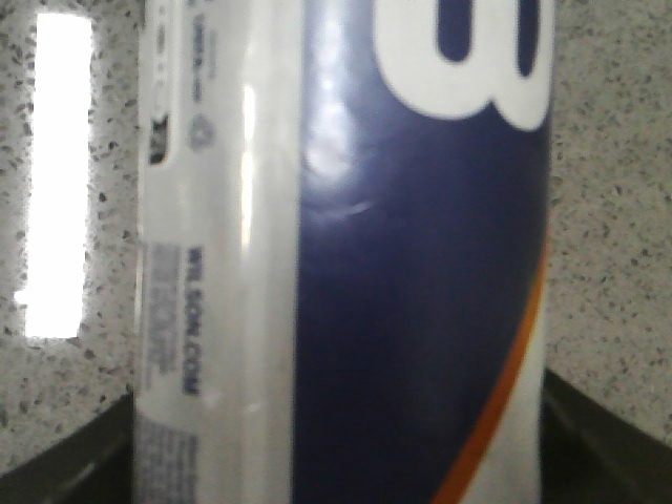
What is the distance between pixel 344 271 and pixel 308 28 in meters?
0.030

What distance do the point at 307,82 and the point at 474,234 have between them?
0.029 metres

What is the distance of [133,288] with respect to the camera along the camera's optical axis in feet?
0.419

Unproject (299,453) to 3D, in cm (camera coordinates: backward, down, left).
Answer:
(-6.3, 2.6, 0.4)

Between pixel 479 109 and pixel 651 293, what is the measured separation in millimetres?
134

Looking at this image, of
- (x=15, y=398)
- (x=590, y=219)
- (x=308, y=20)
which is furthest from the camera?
(x=590, y=219)

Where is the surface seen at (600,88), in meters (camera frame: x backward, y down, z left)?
(-0.166, -0.048, -0.085)

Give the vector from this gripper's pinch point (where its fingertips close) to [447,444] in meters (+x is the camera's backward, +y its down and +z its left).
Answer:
(0.048, -0.005, -0.012)

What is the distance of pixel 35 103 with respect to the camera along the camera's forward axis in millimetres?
124

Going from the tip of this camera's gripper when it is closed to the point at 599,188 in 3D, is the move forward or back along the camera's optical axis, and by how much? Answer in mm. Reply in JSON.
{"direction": "forward", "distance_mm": 48}

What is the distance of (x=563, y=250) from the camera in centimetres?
16.0

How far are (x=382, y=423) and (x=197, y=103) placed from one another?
0.047 meters

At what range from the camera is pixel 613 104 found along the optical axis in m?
0.167

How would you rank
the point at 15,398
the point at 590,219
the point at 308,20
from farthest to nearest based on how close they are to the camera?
the point at 590,219 > the point at 15,398 > the point at 308,20

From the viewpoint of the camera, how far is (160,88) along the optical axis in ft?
0.232

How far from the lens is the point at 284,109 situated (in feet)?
0.207

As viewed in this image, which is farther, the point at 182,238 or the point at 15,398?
the point at 15,398

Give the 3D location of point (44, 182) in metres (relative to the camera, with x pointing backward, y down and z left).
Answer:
(-0.124, -0.014, 0.068)

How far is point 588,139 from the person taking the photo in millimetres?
164

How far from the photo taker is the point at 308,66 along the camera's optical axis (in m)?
0.063

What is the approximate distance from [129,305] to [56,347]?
0.061 ft

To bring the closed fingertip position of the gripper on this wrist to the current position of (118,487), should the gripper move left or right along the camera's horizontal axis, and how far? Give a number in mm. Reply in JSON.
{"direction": "left", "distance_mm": 33}

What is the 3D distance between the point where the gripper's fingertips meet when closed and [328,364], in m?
0.055

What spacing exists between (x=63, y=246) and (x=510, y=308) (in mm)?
103

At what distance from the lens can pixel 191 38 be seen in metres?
0.066

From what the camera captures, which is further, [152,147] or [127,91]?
[127,91]
